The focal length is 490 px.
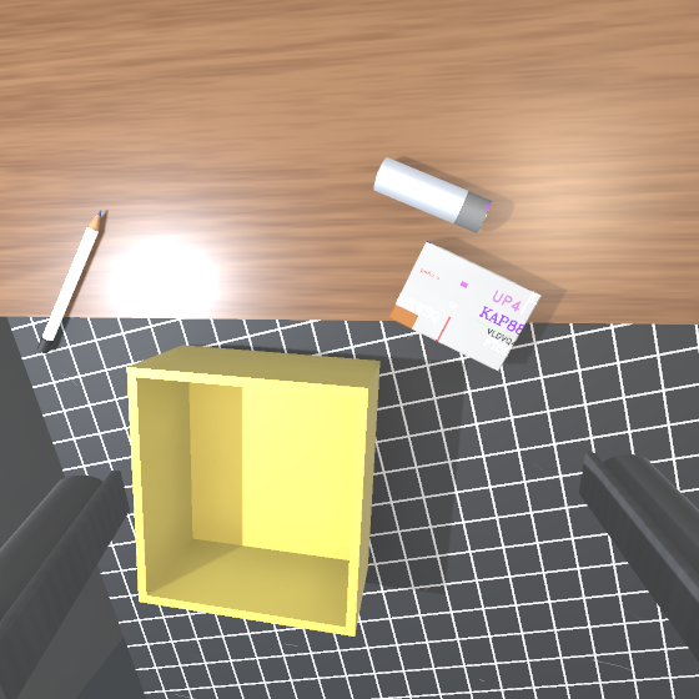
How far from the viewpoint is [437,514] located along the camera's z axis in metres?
0.359

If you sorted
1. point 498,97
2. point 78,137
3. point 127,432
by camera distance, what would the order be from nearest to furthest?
1. point 498,97
2. point 78,137
3. point 127,432

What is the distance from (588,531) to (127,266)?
0.378 meters

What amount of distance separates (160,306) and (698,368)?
0.365 m

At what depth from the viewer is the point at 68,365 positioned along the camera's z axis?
1.253ft

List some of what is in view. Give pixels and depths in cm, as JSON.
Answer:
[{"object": "bin", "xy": [254, 483], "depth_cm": 37.4}, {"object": "pencil", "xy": [70, 285], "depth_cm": 35.8}, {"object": "battery", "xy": [431, 195], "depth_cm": 29.4}, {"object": "box", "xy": [463, 306], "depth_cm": 30.3}]

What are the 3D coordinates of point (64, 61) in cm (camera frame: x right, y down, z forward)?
(-19.4, -19.6, 33.4)

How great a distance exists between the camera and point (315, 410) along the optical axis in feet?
1.161

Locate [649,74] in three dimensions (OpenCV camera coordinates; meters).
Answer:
(0.173, -0.158, 0.282)

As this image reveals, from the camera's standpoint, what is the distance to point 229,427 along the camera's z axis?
1.206ft

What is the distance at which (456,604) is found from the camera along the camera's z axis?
37.1 cm

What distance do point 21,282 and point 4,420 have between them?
267mm

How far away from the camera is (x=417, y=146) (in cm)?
31.0

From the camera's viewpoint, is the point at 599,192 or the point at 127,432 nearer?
the point at 599,192

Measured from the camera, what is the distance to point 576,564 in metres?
0.350

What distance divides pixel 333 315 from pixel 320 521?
0.157 m

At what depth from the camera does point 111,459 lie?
0.393 m
